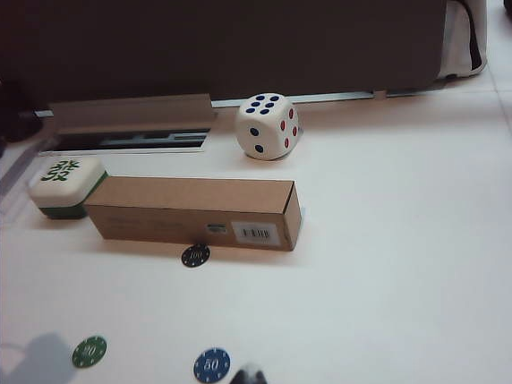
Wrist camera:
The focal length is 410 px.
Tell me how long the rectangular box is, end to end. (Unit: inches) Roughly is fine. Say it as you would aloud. Twelve inches
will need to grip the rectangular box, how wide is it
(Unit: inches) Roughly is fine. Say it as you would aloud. Three inches
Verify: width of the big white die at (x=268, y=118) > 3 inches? Yes
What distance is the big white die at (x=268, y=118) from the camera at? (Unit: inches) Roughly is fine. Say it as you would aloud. Twenty-five inches
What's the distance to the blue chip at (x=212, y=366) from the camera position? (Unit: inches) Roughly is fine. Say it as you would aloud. Seventeen inches
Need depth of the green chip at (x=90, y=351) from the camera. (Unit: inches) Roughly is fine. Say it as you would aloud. Eighteen inches
